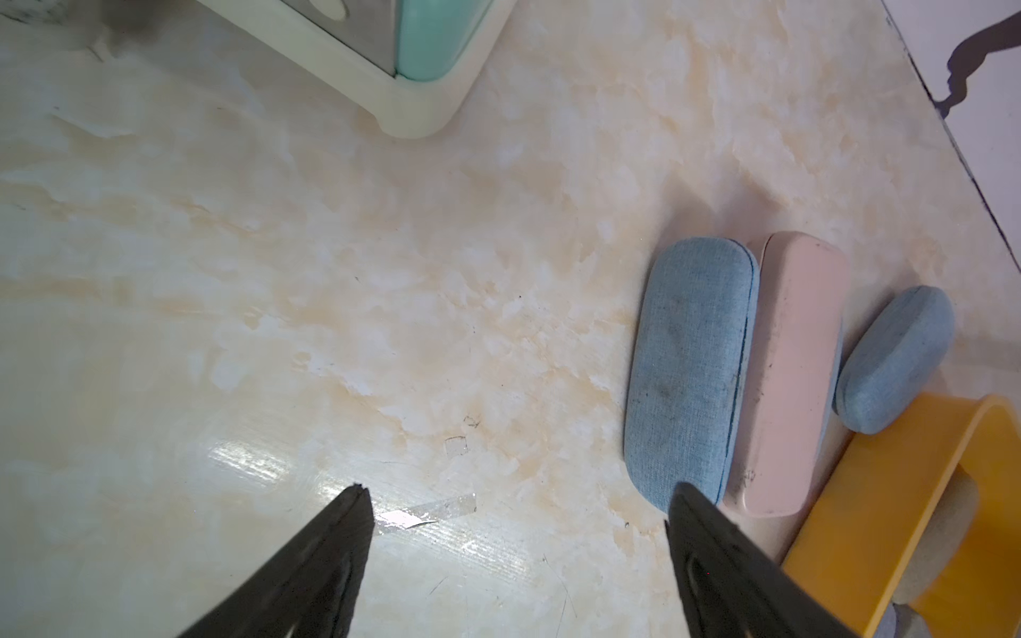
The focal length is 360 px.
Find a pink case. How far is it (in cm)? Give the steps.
Position in the image: (806, 277)
Endpoints: (768, 516), (810, 236)
Size in the image = √((810 − 768)² + (516 − 236)²) = 283 px
Physical size ≈ 15.6 cm
Distance from the camera = focal length × physical size ÷ size in the image = 360 × 15.6 ÷ 283 = 19.8 cm
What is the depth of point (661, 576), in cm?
26.5
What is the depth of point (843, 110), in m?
0.301
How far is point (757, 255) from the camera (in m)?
0.210
